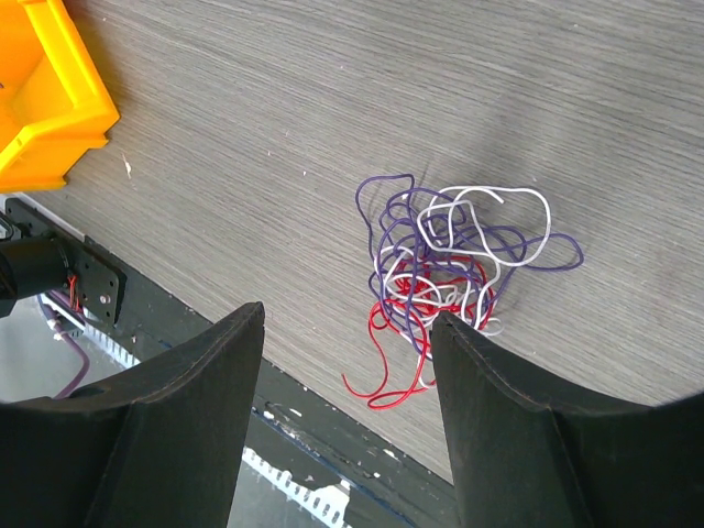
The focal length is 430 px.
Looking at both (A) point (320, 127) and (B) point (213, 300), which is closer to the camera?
(A) point (320, 127)

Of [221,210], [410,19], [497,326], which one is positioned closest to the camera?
[410,19]

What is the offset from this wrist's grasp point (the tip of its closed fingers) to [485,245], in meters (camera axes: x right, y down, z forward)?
(0.081, -0.028, 0.104)

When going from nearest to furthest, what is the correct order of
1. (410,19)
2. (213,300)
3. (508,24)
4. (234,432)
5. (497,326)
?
(234,432)
(508,24)
(410,19)
(497,326)
(213,300)

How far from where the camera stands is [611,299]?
0.825 ft

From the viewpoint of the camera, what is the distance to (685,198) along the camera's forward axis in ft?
0.733

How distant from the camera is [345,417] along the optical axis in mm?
365

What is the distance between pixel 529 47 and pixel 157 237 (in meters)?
0.348

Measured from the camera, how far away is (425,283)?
280 mm

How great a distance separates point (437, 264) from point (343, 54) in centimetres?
15.3

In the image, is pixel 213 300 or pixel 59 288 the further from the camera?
pixel 59 288

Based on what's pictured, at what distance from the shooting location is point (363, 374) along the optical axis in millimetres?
345

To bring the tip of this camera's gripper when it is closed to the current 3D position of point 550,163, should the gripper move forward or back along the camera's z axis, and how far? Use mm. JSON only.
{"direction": "forward", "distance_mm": 98}

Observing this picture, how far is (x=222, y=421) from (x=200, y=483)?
0.016m

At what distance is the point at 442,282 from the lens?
0.946ft

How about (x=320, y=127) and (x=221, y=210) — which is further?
(x=221, y=210)

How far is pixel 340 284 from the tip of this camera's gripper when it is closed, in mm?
184

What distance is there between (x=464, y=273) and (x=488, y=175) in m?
0.063

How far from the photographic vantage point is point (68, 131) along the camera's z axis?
0.361 metres

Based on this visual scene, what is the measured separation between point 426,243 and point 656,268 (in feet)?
0.428

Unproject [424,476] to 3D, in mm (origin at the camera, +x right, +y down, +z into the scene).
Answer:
(57, 171, 344)

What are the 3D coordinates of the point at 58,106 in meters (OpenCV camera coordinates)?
(-0.293, -0.157, 0.423)

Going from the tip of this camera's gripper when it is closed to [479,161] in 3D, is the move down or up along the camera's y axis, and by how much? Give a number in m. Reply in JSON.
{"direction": "up", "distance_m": 0.081}

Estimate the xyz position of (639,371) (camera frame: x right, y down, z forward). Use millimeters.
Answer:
(171, 64, 254)

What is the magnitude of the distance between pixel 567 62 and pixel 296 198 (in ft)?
0.647

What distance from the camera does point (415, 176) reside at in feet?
0.935

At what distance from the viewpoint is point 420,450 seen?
33.9cm
